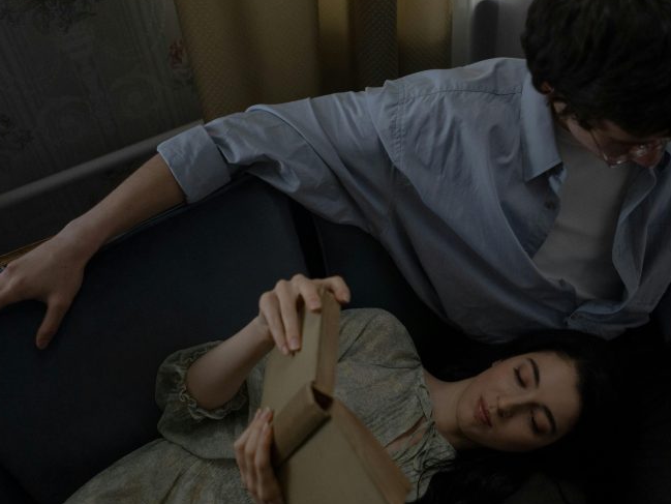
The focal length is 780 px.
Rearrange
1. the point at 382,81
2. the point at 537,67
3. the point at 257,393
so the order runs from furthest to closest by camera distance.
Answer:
1. the point at 382,81
2. the point at 257,393
3. the point at 537,67

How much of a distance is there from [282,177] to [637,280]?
636mm

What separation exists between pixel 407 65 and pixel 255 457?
46.1 inches

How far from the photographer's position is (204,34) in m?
1.51

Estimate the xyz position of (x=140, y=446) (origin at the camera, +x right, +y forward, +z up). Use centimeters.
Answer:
(-32, 133, -32)

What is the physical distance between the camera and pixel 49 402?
1.21 m

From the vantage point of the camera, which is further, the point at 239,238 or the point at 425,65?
the point at 425,65

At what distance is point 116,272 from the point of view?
1.22 m

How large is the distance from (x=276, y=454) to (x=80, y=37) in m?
1.08

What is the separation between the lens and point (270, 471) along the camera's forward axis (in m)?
0.88

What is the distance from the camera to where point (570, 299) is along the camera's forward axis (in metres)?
1.37

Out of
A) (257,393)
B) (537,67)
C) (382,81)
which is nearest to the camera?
(537,67)

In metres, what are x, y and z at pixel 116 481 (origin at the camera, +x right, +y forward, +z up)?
(-0.33, 1.21, -0.35)

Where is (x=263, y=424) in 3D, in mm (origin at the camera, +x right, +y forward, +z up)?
(-79, 867, -190)

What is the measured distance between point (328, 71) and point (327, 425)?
1173 millimetres

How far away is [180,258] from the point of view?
1.27 meters

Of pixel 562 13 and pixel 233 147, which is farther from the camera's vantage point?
pixel 233 147

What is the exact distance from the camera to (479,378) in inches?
50.0

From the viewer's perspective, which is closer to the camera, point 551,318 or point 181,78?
point 551,318

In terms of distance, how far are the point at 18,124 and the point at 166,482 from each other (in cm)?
85

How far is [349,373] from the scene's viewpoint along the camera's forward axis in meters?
1.30

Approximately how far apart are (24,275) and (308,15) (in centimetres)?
77

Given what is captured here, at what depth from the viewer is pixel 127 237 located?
1.22 meters
